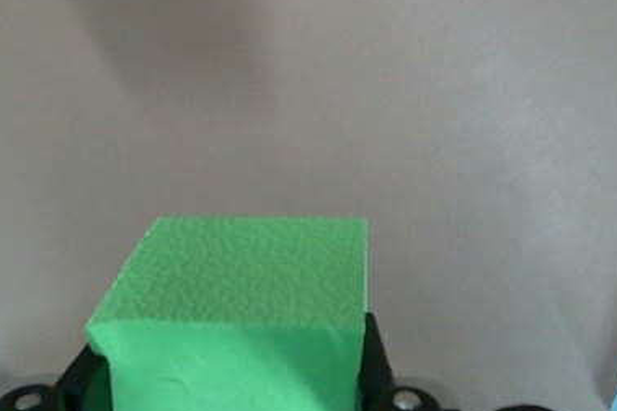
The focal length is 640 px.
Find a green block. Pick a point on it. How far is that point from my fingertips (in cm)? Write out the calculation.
Where the fingertips would meet: pixel (239, 366), depth ≈ 16.4 cm
Green block: pixel (229, 325), depth ≈ 12.6 cm
Ahead = object depth - fingertip depth = 12.6 - 16.4 = -3.8 cm
Right of the fingertips ≈ 0.0 cm
Down from the fingertips ≈ -2.3 cm
Distance = √(ahead² + right² + down²) = √((-3.8)² + 0.0² + (-2.3)²) = 4.4 cm
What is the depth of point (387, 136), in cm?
30.7
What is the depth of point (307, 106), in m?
0.30
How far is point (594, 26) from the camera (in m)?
0.28
